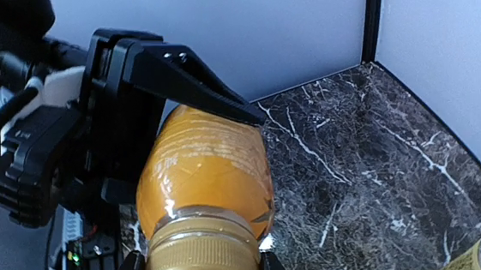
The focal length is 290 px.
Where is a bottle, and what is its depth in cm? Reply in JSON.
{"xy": [206, 194], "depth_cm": 10.2}
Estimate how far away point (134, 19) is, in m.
0.536
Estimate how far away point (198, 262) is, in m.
0.077
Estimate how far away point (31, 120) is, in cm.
10.3
